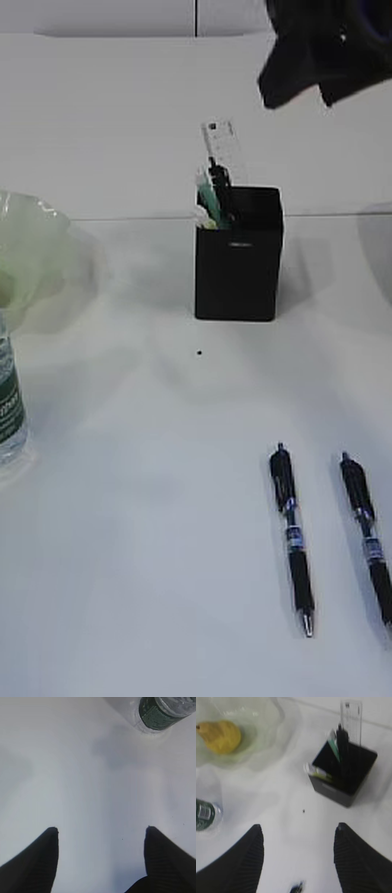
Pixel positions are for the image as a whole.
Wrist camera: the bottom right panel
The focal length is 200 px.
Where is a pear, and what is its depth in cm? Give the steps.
Pixel: (219, 736)
Opposite edges: (202, 738), (241, 735)
Size in pixels = sqrt((241 - 202)^2 + (738 - 735)^2) = 39 px
Physical size ≈ 7.7 cm
Distance from the camera = focal length * physical size / size in pixels = 200 * 7.7 / 39 = 39.5 cm
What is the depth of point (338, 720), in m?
0.42
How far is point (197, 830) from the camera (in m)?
0.35
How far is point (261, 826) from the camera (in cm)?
38.5
